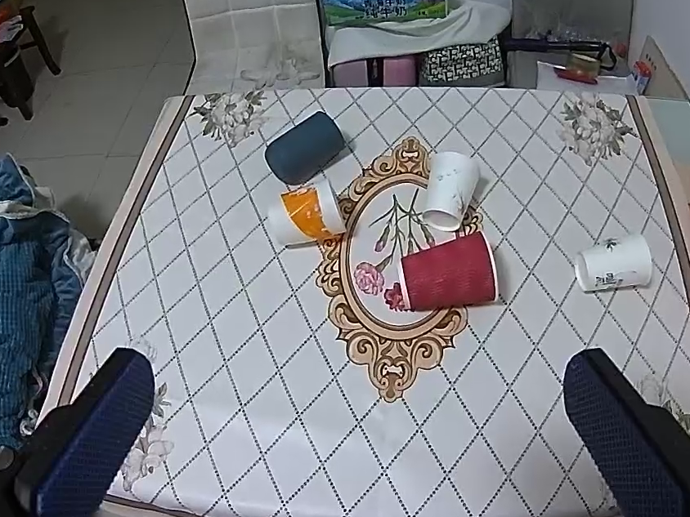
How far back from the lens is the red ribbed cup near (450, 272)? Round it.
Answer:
22 inches
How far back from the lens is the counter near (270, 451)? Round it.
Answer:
20 inches
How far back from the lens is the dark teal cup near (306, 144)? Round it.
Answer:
28 inches
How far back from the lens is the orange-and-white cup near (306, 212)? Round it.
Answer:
25 inches
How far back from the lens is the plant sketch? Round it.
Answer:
25 inches
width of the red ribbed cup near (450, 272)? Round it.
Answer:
4 inches
